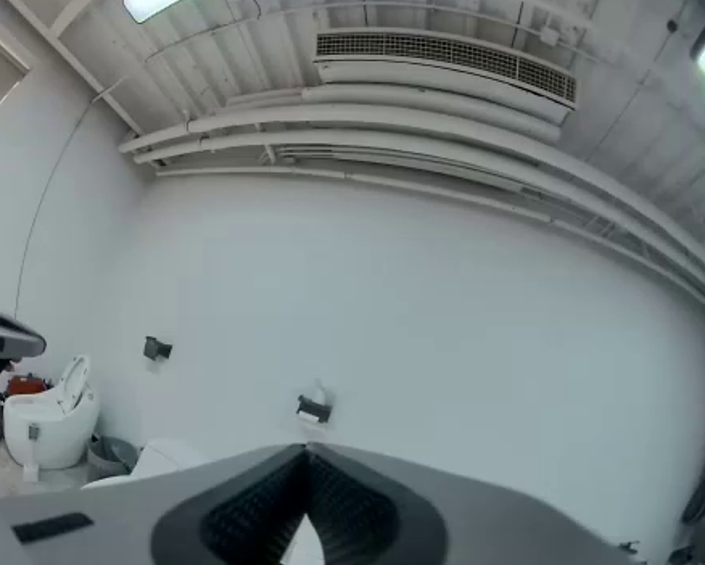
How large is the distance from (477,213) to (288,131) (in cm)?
119.3

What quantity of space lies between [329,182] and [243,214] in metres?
0.687

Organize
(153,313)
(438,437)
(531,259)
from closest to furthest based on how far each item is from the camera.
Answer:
(438,437) → (531,259) → (153,313)

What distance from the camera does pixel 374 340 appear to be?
3.909 ft

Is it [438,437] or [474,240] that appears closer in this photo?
[438,437]

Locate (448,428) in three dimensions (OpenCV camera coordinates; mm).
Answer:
(455, 638, 960)

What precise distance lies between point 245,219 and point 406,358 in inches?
58.08

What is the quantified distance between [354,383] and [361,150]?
4.223ft

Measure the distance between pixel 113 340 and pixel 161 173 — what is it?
1970 mm

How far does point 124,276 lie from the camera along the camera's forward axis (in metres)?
1.746

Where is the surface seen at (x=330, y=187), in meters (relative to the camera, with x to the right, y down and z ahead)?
(-0.141, -0.681, 1.714)

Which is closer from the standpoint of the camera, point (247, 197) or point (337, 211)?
point (337, 211)

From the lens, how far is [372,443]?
969 millimetres

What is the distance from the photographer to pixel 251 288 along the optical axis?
143.1cm

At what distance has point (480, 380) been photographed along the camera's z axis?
3.404 ft

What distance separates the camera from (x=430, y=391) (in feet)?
3.433

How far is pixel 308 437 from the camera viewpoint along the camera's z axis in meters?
1.009

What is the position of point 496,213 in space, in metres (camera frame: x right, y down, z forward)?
(0.888, -0.439, 1.436)

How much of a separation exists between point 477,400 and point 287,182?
1.881 metres

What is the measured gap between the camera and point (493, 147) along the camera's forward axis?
1122 millimetres

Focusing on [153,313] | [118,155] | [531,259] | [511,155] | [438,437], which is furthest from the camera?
[118,155]

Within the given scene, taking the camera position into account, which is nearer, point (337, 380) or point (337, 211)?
point (337, 380)

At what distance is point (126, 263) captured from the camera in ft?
5.958
